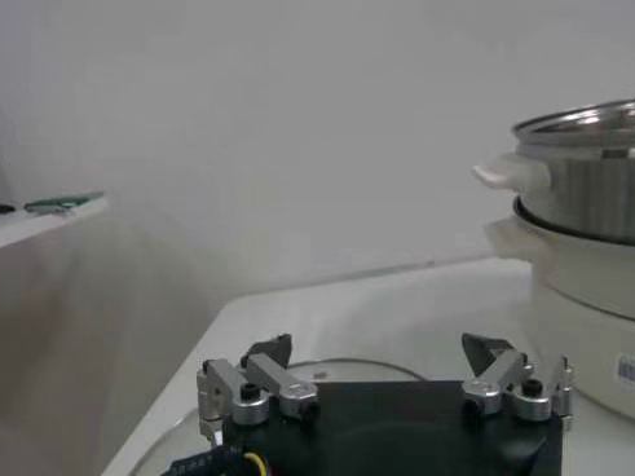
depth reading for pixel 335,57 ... 61.5 centimeters
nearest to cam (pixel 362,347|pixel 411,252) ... pixel 362,347
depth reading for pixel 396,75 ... 61.0 centimeters
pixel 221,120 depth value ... 66.4 centimeters
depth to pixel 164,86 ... 66.0 centimeters
